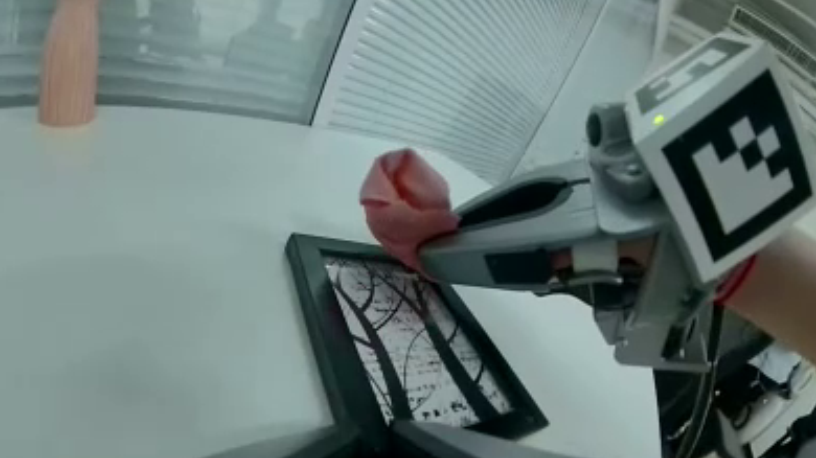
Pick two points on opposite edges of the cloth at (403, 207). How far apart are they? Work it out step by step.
True size ≈ 5.4 cm
Edge pixels: (373, 237), (437, 174)
Apparent size = √((437 - 373)² + (237 - 174)²) = 90 px
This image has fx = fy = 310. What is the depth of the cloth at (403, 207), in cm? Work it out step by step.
Depth = focal length × true size / apparent size = 310 × 5.4 / 90 = 18.6 cm
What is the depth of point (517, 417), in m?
0.15
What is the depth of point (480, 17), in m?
0.54
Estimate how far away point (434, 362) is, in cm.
16.1
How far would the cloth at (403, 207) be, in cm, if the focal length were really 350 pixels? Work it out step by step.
Depth = focal length × true size / apparent size = 350 × 5.4 / 90 = 21.0 cm
